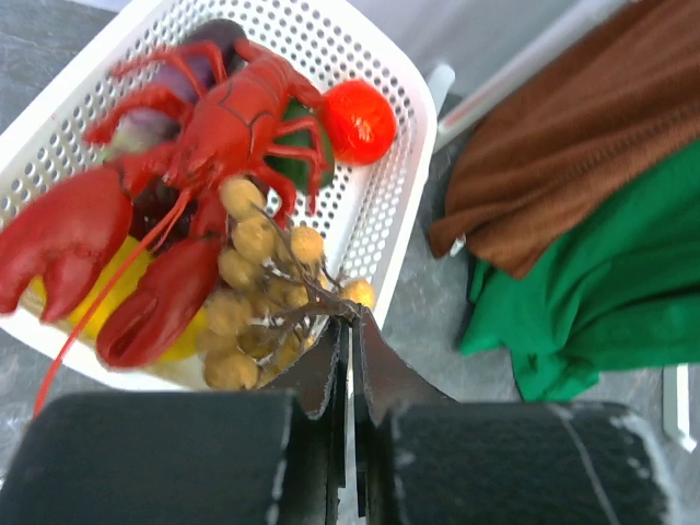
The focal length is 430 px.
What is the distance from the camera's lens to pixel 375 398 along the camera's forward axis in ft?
0.244

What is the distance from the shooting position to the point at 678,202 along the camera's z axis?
0.426 metres

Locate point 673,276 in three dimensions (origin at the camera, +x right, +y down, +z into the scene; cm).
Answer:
(30.2, 1.1, 40.4)

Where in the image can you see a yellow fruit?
(115, 301)

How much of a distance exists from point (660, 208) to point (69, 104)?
0.518m

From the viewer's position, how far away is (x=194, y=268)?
0.637 feet

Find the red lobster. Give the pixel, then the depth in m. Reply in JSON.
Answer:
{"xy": [208, 142], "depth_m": 0.227}

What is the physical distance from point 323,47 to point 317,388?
400 mm

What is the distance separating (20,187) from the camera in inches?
9.21

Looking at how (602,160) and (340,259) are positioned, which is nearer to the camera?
(602,160)

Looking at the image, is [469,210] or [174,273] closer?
[174,273]

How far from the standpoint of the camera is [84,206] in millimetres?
184

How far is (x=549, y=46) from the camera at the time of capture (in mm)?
306

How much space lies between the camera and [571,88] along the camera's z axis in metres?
0.375

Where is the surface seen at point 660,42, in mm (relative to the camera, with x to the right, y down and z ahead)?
(219, -160, 305)

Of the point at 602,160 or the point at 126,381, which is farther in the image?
the point at 602,160

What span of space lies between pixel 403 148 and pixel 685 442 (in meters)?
0.564

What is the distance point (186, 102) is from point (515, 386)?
1.383 ft

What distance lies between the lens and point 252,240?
16.8 centimetres
